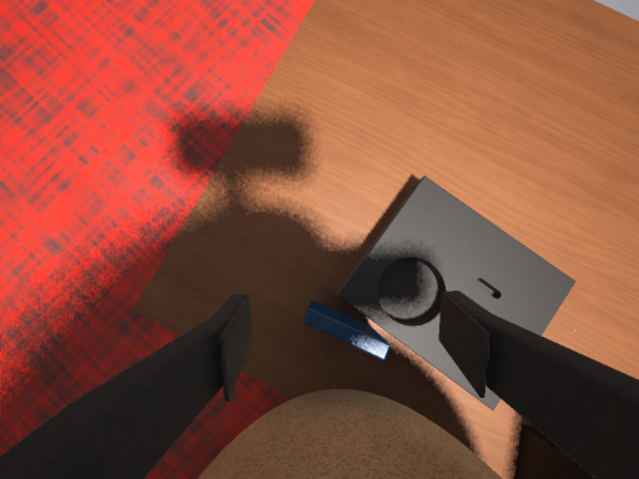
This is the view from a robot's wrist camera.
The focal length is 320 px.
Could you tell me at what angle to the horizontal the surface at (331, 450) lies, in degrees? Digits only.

89

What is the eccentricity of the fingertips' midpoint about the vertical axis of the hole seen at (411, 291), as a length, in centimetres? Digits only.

5

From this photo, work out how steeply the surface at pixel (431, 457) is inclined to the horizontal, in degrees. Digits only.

89

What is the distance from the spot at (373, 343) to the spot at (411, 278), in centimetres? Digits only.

7

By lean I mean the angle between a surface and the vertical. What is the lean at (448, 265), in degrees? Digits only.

90

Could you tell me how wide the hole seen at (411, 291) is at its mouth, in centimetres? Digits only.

4

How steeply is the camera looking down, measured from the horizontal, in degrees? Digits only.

84

